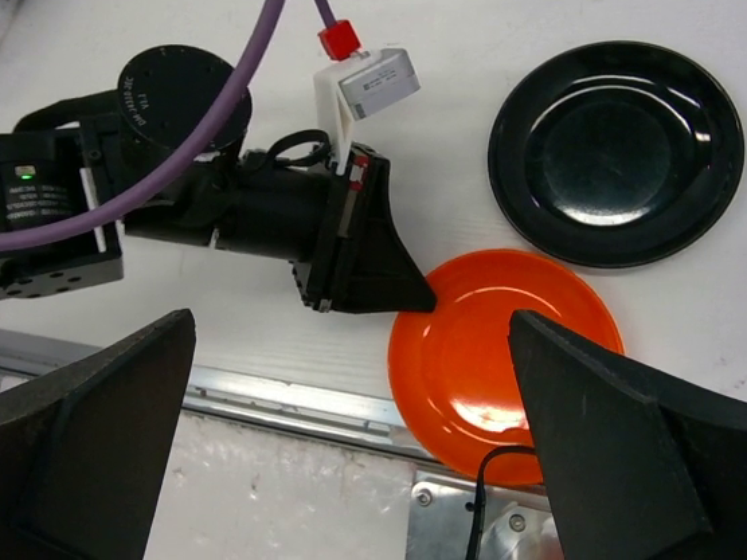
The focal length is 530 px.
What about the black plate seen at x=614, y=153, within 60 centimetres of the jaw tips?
Yes
